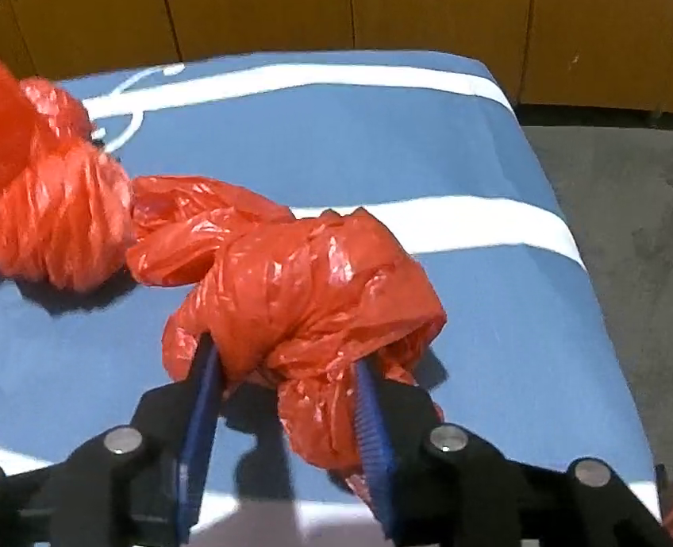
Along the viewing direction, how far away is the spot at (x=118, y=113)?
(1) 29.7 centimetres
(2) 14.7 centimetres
(1)
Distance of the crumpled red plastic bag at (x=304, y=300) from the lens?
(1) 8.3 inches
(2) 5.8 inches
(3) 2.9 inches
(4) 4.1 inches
(4)
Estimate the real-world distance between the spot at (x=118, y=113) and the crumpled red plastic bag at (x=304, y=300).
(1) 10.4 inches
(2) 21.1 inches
(1)
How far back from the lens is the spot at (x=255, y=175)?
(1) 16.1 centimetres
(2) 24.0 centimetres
(2)
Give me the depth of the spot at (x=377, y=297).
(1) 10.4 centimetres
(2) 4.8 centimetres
(1)
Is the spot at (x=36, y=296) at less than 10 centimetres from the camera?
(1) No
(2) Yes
(1)
